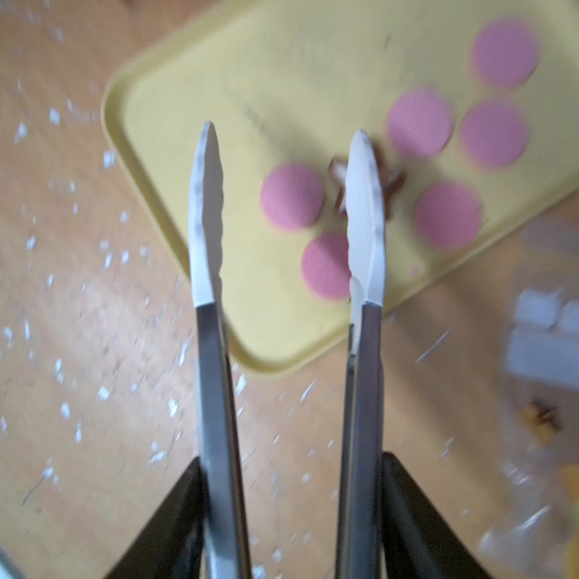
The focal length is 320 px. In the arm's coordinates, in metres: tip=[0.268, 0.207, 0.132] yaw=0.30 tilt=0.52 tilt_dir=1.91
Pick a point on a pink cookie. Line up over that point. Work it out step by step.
Pink cookie: at (294, 187)
Spot straight below the gripper: (291, 378)
Offset right in the picture ~ 0.001 m
Offset up in the picture ~ 0.119 m
Picture right, in the arm's axes = (cos(yaw), sin(yaw)) = (cos(0.30), sin(0.30)) = (0.955, 0.296)
Picture up, in the arm's axes = (-sin(yaw), cos(yaw)) = (-0.296, 0.955)
Move = offset right * picture right + offset up * picture up = 0.001 * (0.955, 0.296) + 0.119 * (-0.296, 0.955) = (-0.034, 0.114) m
New position = tip + move = (0.268, 0.207) + (-0.034, 0.114) = (0.234, 0.321) m
Length of the move = sqrt((-0.034)**2 + 0.114**2) = 0.119 m
Already lined up (within 0.02 m)? 0.119 >= 0.02, so no
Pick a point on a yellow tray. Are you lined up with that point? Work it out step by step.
Yellow tray: at (294, 71)
Spot straight below the gripper: (291, 378)
Offset right in the picture ~ 0.001 m
Offset up in the picture ~ 0.195 m
Picture right, in the arm's axes = (cos(yaw), sin(yaw)) = (cos(0.30), sin(0.30)) = (0.955, 0.296)
Picture up, in the arm's axes = (-sin(yaw), cos(yaw)) = (-0.296, 0.955)
Move = offset right * picture right + offset up * picture up = 0.001 * (0.955, 0.296) + 0.195 * (-0.296, 0.955) = (-0.057, 0.187) m
New position = tip + move = (0.268, 0.207) + (-0.057, 0.187) = (0.211, 0.394) m
Length of the move = sqrt((-0.057)**2 + 0.187**2) = 0.195 m
Lined up (within 0.02 m)? 0.195 >= 0.02, so no
